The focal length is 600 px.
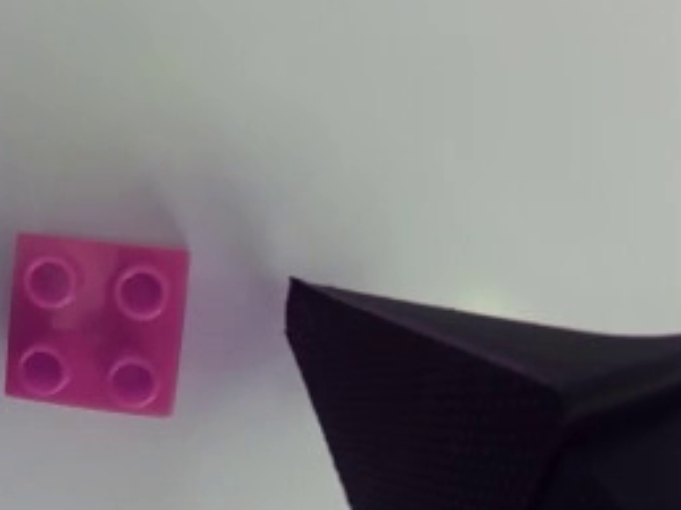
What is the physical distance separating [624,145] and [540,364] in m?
0.109

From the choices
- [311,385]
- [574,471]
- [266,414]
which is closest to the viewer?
[574,471]

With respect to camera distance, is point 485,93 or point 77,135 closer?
point 77,135

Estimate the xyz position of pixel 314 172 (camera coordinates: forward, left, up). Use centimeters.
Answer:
(12.6, 0.6, 1.7)

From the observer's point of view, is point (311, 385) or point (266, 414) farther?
point (266, 414)

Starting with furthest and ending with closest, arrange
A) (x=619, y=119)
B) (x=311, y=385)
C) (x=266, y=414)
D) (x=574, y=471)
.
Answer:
1. (x=619, y=119)
2. (x=266, y=414)
3. (x=311, y=385)
4. (x=574, y=471)

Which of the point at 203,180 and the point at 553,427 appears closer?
the point at 553,427

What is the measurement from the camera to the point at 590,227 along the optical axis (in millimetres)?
146

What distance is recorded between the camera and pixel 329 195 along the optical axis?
12.7cm

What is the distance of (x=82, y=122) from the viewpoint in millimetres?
113

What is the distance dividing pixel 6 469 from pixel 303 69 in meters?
0.111

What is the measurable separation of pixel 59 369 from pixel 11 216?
0.036 meters

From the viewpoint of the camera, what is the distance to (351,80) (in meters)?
0.127

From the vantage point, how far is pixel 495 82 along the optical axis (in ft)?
0.449

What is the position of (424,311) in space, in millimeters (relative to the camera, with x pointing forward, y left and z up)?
(86, -12, -8)

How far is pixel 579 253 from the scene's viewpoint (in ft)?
0.477

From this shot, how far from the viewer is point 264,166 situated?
0.404ft

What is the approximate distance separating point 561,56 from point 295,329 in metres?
0.095

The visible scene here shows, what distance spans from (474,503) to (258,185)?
79 millimetres

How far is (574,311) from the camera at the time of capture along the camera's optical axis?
0.146 meters

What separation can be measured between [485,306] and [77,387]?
0.296ft

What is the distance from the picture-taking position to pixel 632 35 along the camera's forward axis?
0.149 meters

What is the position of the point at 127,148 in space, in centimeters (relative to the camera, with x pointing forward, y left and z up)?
(11.6, 4.3, 2.2)
